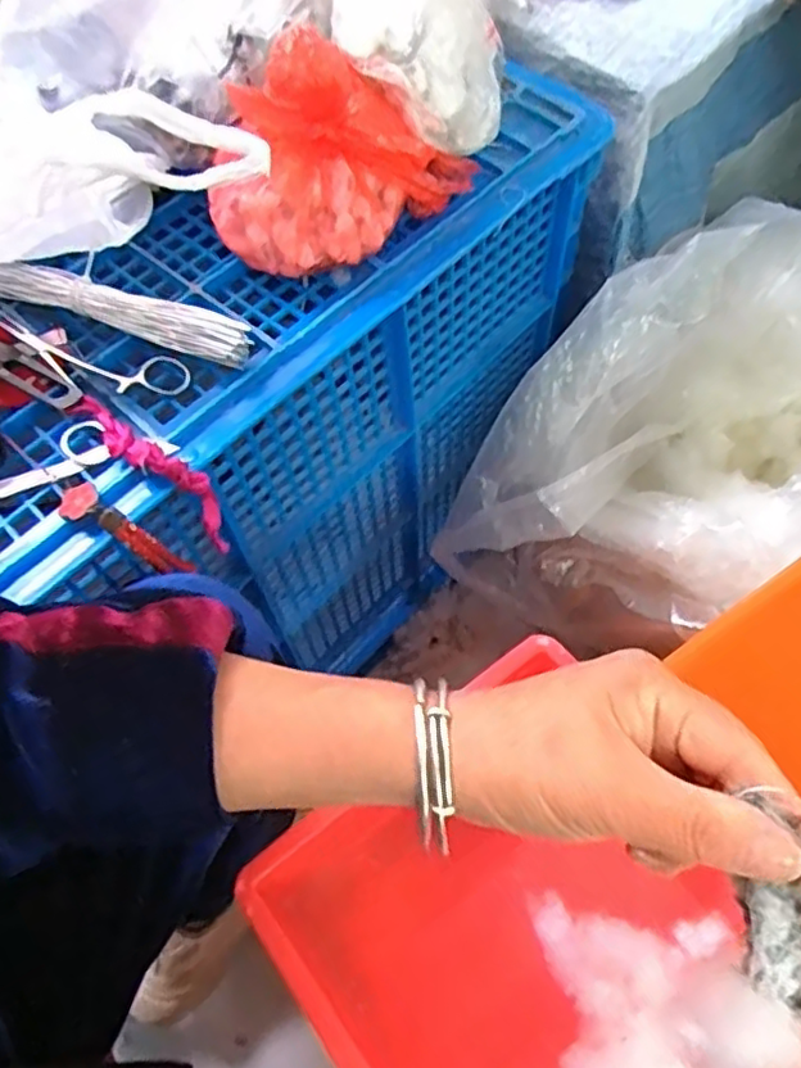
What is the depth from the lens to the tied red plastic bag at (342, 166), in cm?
46.9
